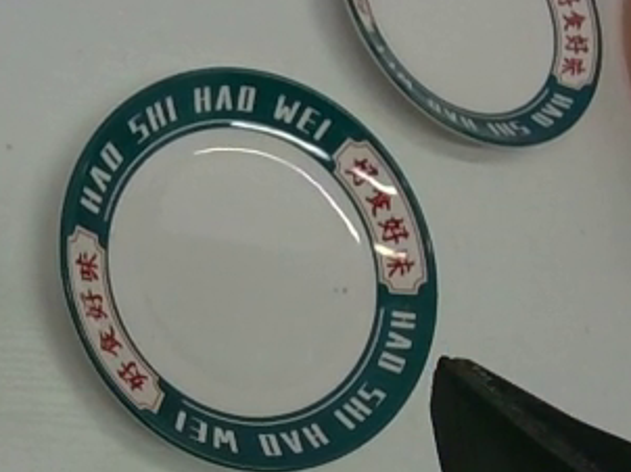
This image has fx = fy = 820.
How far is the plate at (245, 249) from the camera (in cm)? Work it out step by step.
True span ~ 19.6 cm
Edges: (248, 72), (248, 468)
Span in the image = 468 - 72 = 396 px
Distance from the camera = focal length * true span / span in the image = 820 * 19.6 / 396 = 40.6 cm
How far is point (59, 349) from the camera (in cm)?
36.0
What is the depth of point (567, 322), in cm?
48.3
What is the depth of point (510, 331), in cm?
46.5
